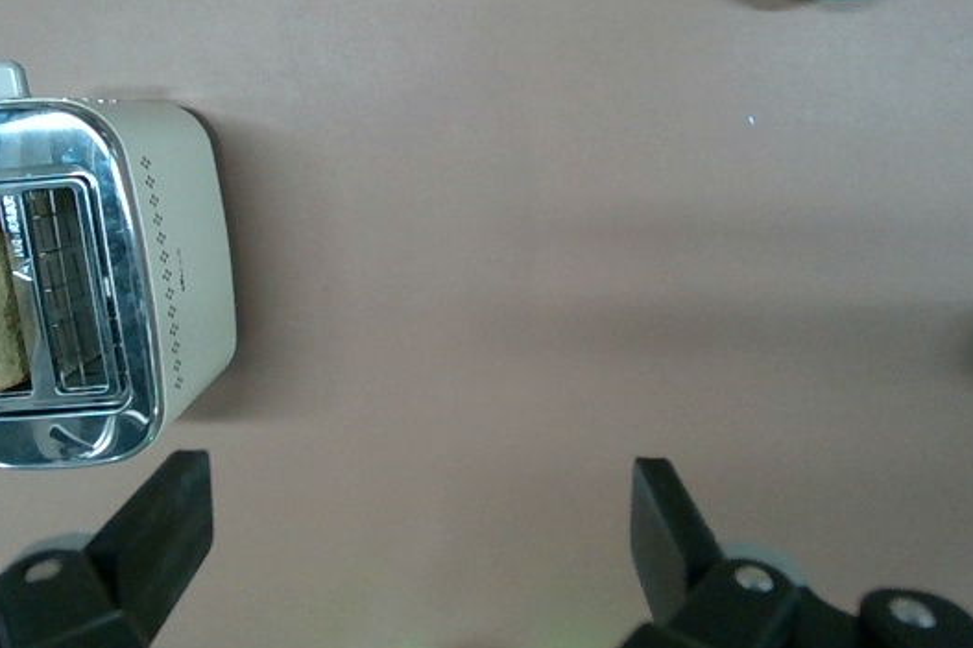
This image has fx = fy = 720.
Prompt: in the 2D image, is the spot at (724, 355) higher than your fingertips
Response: yes

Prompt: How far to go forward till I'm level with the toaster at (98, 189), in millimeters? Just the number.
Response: 298

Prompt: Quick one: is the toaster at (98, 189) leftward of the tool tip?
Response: yes

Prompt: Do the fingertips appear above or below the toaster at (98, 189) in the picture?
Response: below

